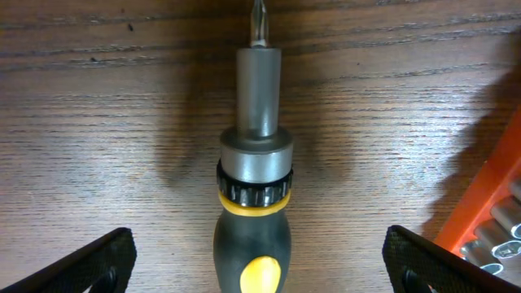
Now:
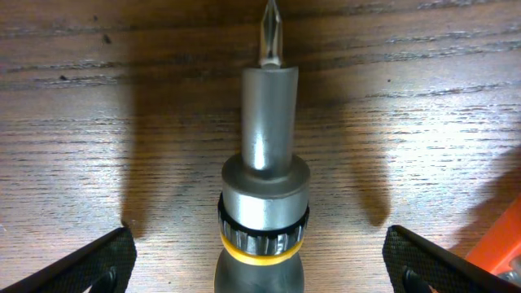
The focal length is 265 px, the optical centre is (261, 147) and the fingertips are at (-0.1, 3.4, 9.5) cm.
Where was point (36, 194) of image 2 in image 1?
[61, 164]
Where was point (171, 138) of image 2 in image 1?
[178, 113]
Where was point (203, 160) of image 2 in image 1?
[205, 133]
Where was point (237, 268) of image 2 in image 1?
[232, 223]
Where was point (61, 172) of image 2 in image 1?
[84, 143]
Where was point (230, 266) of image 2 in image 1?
[227, 223]
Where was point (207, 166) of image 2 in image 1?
[209, 139]
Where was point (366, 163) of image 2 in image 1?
[344, 138]
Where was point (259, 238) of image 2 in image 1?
[249, 190]
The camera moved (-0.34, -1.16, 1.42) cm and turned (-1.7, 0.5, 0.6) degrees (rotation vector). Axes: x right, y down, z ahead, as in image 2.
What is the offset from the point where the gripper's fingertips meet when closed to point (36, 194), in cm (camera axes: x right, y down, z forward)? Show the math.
Same point in image 1: (61, 164)
Lens distortion: small
Without the rotation = (61, 164) rotated by (1.7, -0.5, -0.6) degrees = (58, 158)
Shift in y = 158 - 194 = -36 px
Pixels from centre = 158 - 147 = 11 px
Depth = (focal length × move down - pixels from centre × move ahead) / shift = (265 × (-1.16) - 11 × 1.42) / (-36) = (-307.4 - 15.62) / (-36) = -323.02 / (-36) = 9.0 cm
Right of the camera = (x - centre x) × depth / focal length = (36 - 261) × 9.0 / 265 = -7.6 cm
Down from the camera = (y - centre y) × depth / focal length = (194 - 147) × 9.0 / 265 = 1.6 cm
Offset = (right, down, depth) - fingertips = (-7.6, 1.6, 9.0) - (-0.1, 3.4, 9.5) = (-7.5, -1.8, -0.5) cm
Would the fingertips close on that exact spot? no
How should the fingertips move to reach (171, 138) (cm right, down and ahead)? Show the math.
Same point in image 1: (178, 113)
Lens distortion: small
Without the rotation = (178, 113) rotated by (1.7, -0.5, -0.6) degrees = (175, 106)
Shift in y = 106 - 138 = -32 px
Pixels from centre = 106 - 147 = -41 px
Depth = (focal length × move down - pixels from centre × move ahead) / shift = (265 × (-1.16) - (-41) × 1.42) / (-32) = (-307.4 - (-58.22)) / (-32) = -249.18 / (-32) = 7.8 cm
Right of the camera = (x - centre x) × depth / focal length = (171 - 261) × 7.8 / 265 = -2.6 cm
Down from the camera = (y - centre y) × depth / focal length = (138 - 147) × 7.8 / 265 = -0.3 cm
Offset = (right, down, depth) - fingertips = (-2.6, -0.3, 7.8) - (-0.1, 3.4, 9.5) = (-2.5, -3.7, -1.7) cm
Would the fingertips close on that exact spot? no
